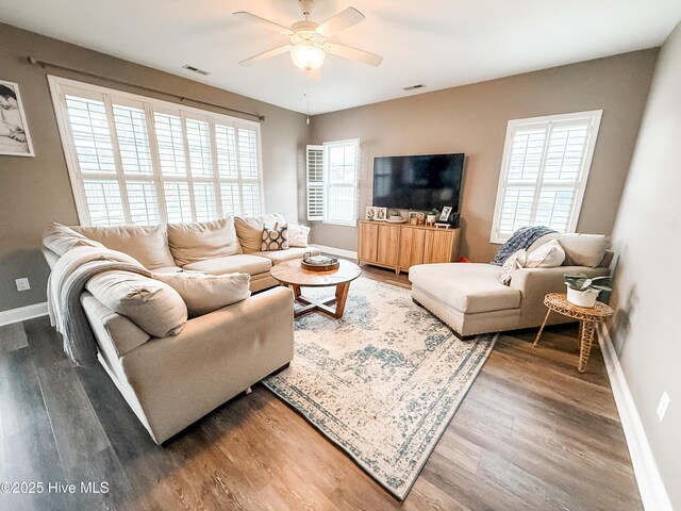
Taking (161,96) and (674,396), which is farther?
(161,96)

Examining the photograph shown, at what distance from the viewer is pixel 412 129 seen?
4.02 metres

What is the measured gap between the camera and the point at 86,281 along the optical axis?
1331mm

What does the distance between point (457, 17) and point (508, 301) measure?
2.33m

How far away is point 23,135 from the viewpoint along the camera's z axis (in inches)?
96.0

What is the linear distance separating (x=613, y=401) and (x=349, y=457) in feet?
5.69

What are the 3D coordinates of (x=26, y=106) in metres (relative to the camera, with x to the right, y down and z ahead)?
(-2.88, -1.36, 2.43)

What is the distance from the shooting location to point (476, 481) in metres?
1.22

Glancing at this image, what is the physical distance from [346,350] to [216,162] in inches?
130

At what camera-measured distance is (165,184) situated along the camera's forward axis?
3.41 meters

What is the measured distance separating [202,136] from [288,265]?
7.77 feet

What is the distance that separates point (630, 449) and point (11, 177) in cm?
493

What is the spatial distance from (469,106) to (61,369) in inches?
193

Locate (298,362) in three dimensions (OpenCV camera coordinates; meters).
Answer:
(-0.32, 0.81, 2.02)

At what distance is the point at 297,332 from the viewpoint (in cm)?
244

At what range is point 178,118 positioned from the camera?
11.2 feet

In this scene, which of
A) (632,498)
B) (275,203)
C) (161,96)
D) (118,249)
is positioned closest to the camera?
(632,498)

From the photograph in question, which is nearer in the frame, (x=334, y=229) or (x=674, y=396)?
(x=674, y=396)

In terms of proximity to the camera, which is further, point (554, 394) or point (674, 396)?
point (554, 394)

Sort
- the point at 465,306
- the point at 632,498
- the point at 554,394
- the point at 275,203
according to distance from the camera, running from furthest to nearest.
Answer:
the point at 275,203 → the point at 465,306 → the point at 554,394 → the point at 632,498

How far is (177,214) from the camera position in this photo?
3.58 m

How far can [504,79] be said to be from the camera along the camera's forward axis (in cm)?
321

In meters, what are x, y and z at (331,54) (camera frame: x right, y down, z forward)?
(-0.09, -2.05, 2.71)
